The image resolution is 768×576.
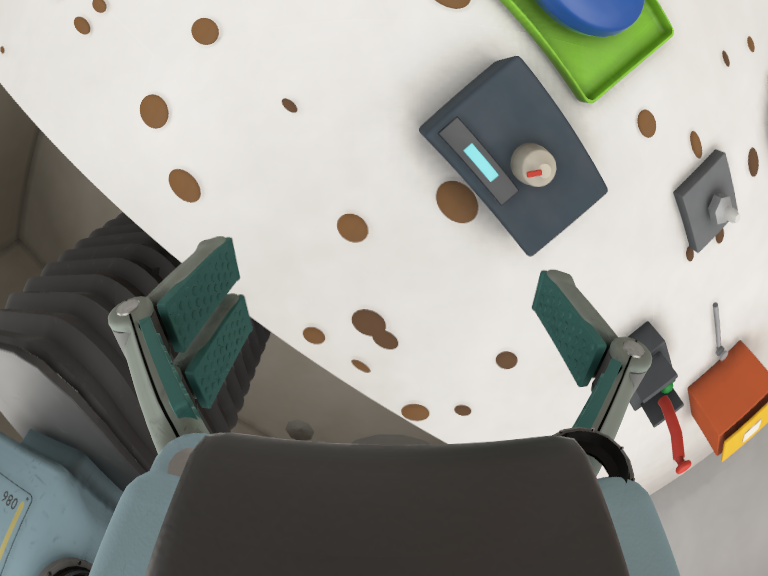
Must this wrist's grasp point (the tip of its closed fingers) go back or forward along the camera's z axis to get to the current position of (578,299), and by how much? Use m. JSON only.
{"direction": "back", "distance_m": 0.026}

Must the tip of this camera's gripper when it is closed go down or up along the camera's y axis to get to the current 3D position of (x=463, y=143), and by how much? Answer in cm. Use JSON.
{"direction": "up", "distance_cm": 9.5}

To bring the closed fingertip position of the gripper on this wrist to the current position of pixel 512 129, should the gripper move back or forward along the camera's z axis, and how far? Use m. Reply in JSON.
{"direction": "forward", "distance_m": 0.073}

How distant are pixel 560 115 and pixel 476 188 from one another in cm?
8.4

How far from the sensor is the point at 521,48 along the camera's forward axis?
0.213 m

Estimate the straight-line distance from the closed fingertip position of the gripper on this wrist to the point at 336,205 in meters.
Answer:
0.175

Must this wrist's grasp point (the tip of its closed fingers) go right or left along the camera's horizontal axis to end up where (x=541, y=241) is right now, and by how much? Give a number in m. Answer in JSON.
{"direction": "right", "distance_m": 0.122}

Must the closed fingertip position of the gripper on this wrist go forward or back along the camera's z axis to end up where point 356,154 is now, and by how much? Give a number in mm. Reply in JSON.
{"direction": "forward", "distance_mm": 131}

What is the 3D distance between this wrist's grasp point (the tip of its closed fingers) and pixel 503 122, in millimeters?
153

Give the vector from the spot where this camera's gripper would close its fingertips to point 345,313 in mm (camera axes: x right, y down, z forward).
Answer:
(-41, 26, 213)

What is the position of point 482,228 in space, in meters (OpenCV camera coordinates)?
(0.089, -0.054, 0.297)

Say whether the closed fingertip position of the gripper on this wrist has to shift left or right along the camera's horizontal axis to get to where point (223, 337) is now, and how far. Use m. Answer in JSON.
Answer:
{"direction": "left", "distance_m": 0.061}

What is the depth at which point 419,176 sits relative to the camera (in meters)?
0.274

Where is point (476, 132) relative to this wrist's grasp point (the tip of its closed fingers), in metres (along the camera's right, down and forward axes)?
(0.060, -0.104, 0.075)

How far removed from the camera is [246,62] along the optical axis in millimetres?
219

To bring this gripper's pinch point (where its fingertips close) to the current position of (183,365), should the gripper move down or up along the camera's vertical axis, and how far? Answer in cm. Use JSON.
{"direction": "down", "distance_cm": 2.6}

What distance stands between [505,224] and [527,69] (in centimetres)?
11.5

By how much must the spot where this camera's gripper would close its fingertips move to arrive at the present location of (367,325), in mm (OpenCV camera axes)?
(-19, 39, 220)

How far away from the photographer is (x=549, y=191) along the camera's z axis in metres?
0.228

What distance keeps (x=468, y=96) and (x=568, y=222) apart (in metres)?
0.124
